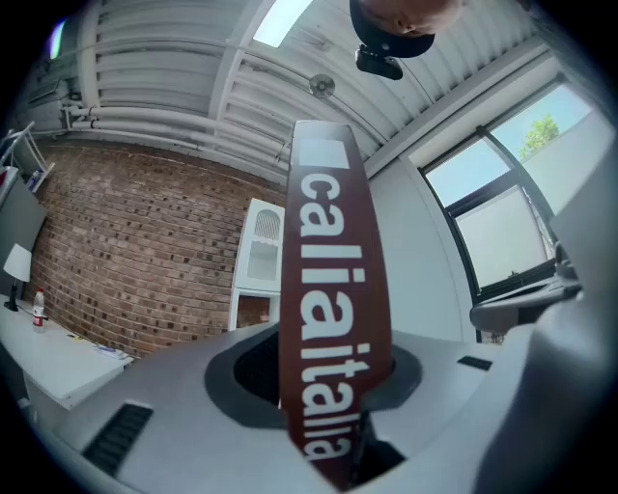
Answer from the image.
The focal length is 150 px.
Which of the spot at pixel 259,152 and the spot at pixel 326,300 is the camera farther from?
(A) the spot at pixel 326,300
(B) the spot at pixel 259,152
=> (B)
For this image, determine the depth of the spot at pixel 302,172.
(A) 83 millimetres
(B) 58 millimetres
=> (A)
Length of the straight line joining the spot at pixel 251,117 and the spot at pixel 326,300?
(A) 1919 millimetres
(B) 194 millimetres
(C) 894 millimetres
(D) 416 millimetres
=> (A)
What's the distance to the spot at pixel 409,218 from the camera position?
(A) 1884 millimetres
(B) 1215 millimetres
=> (B)
